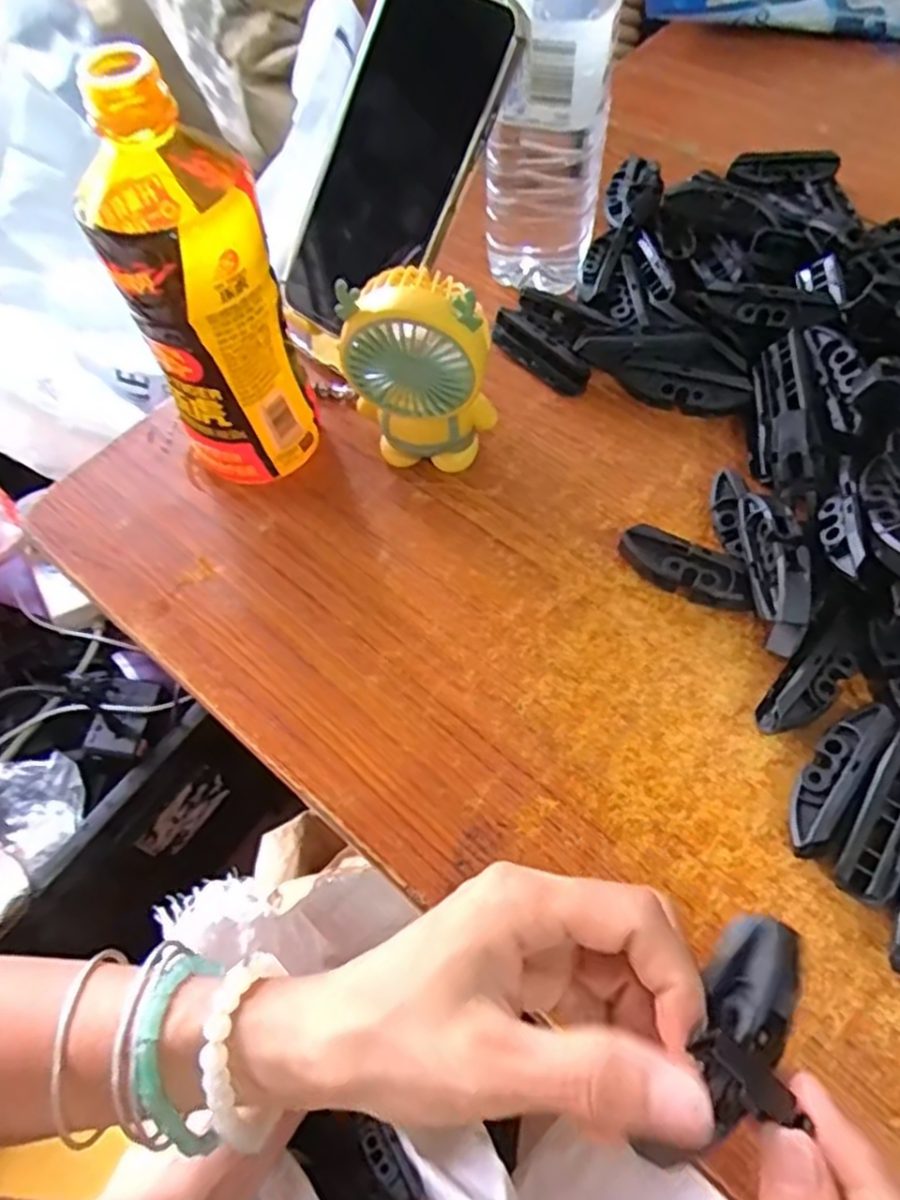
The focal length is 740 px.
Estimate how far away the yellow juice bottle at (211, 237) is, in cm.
34.6
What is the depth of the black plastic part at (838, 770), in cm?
30.2
